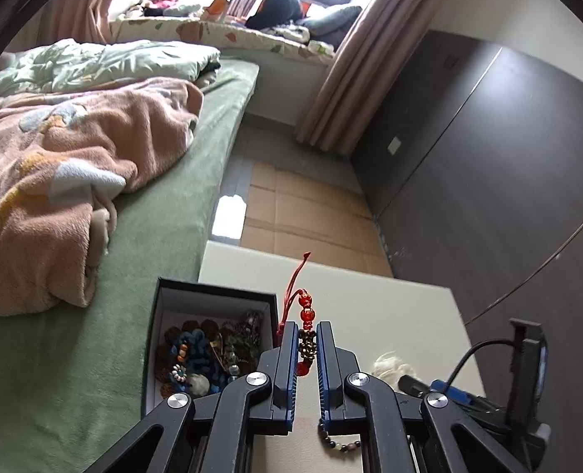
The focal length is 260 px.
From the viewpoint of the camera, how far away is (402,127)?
1.24m

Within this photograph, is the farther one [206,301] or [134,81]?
[134,81]

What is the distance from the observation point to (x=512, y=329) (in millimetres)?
490

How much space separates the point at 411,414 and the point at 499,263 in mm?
807

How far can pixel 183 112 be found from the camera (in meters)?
0.44

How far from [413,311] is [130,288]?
0.38 meters

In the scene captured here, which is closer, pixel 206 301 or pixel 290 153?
pixel 206 301

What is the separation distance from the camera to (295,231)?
3.492 ft

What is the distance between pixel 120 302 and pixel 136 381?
0.08m

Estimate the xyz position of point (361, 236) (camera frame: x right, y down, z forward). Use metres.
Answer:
(0.336, -0.005, 1.208)

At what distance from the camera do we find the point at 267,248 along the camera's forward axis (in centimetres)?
94.5

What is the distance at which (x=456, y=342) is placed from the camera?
33.3cm

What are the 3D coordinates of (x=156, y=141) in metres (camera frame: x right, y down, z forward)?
(-0.211, -0.154, 0.344)

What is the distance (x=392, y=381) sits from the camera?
0.817ft

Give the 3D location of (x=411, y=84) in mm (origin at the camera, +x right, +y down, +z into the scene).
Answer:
(688, -932, 1206)

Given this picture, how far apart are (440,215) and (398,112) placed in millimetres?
771

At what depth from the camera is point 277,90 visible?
146.3cm

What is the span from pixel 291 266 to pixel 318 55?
4.968ft

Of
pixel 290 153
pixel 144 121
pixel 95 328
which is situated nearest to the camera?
pixel 95 328

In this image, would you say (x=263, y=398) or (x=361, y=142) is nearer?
(x=263, y=398)

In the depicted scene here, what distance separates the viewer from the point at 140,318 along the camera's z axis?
0.684 feet

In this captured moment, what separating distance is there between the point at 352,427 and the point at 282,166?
140.2 cm

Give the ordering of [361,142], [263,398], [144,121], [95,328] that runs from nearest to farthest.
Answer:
1. [263,398]
2. [95,328]
3. [144,121]
4. [361,142]
